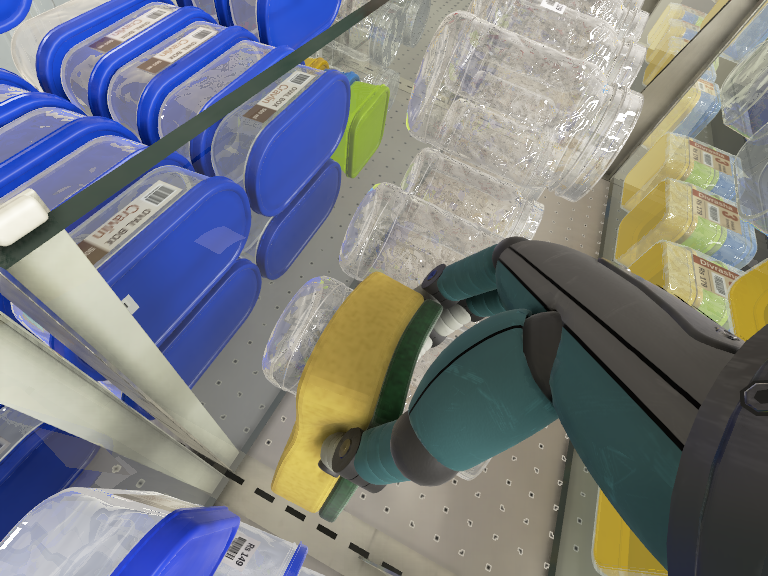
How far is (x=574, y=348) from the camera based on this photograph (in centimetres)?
6.6

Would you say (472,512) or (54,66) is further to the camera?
(472,512)

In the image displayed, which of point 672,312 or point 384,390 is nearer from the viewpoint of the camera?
point 672,312

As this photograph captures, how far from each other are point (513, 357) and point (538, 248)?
38mm

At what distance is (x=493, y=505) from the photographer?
1.511 ft

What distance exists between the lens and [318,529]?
1.480 ft

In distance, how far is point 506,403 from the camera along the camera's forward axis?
0.07 meters

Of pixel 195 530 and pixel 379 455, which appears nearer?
pixel 379 455

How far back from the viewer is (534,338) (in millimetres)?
74

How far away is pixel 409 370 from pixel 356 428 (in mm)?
24

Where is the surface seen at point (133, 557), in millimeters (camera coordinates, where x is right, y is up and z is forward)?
(-91, -98, 137)

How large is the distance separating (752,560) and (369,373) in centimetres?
8.8

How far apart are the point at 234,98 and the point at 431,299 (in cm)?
11.4

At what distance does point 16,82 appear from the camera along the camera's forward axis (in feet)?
1.05

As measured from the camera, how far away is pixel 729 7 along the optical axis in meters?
0.61

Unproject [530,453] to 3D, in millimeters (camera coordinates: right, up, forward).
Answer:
(195, -221, 503)

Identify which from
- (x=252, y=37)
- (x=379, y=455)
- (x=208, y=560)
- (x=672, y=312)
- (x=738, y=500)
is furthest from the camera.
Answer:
(x=252, y=37)

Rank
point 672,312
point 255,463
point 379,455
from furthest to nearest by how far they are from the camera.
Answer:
1. point 255,463
2. point 379,455
3. point 672,312

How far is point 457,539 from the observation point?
434mm

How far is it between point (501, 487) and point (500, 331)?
48.0 centimetres

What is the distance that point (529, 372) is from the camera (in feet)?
0.24

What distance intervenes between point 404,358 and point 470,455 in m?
0.04

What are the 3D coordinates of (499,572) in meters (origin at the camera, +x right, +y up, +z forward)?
(0.130, -0.320, 0.424)
